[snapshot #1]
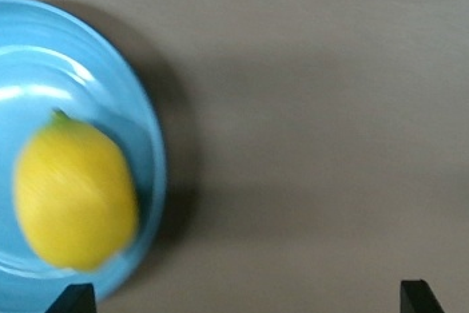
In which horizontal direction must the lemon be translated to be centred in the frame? right
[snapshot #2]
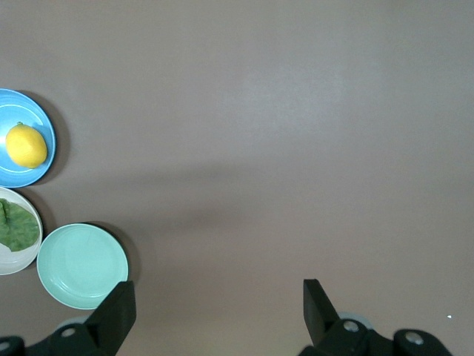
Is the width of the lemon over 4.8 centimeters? Yes.
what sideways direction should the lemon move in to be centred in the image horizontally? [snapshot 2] right
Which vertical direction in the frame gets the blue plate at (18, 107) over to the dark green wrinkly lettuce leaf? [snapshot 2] down
